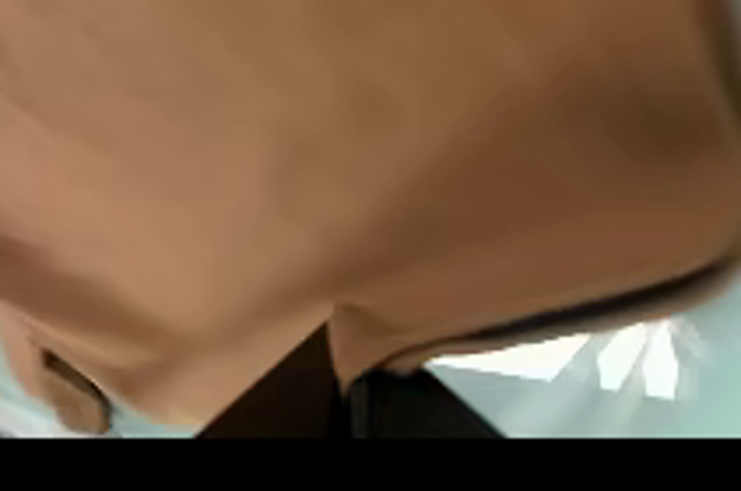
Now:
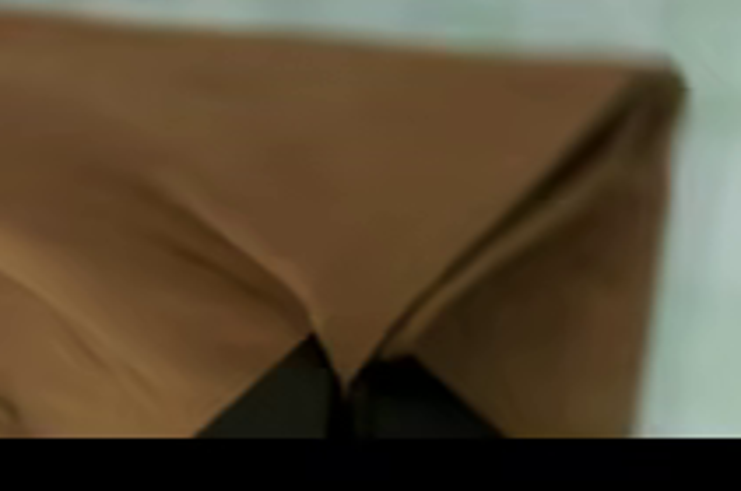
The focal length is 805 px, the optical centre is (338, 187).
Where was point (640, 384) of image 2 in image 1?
out of view
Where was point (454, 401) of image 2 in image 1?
on the gripper
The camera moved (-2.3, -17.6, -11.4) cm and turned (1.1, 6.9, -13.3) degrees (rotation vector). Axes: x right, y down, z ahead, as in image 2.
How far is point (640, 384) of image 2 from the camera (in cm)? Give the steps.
Same point in image 1: out of view, so can't triangulate
Estimated depth ≈ 22.8 cm
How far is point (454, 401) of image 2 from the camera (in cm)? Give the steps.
Same point in image 1: it moves with the camera, so can't triangulate
Estimated depth ≈ 14.6 cm
